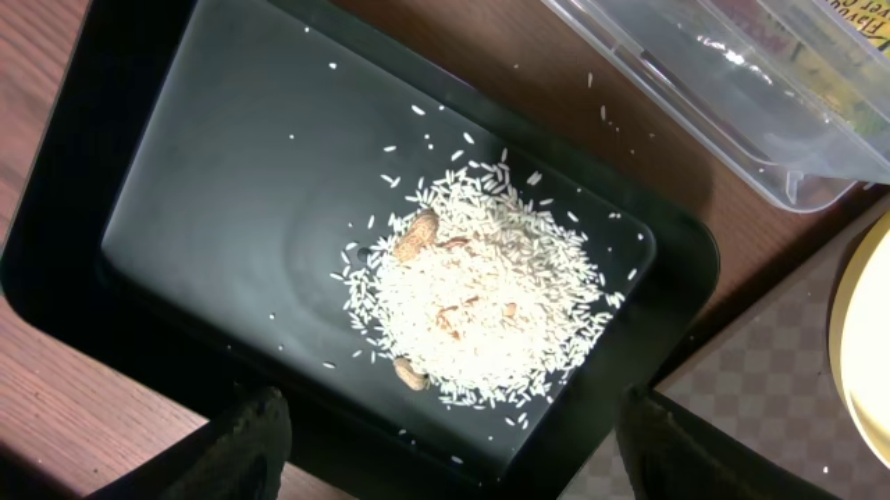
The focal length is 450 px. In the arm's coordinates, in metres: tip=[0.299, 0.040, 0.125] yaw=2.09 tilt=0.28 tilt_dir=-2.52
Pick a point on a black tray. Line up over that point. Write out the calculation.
Black tray: pixel (351, 450)
Spot straight below the gripper: (453, 273)
Offset right in the picture ≈ -0.052 m
Offset up in the picture ≈ -0.093 m
Picture right, in the arm's axes = (cos(yaw), sin(yaw)) = (cos(2.09), sin(2.09)) = (-0.496, 0.868)
Picture up, in the arm's axes = (-sin(yaw), cos(yaw)) = (-0.868, -0.496)
Move = offset right × picture right + offset up × picture up = -0.052 × (-0.496, 0.868) + (-0.093) × (-0.868, -0.496) = (0.107, 0.001) m
Goal = tip + move = (0.299, 0.040) + (0.107, 0.001) = (0.406, 0.041) m
Length of the move = √(0.107² + 0.001²) = 0.107 m
Lined up before moving (within 0.02 m)? 0.107 ≥ 0.02, so no
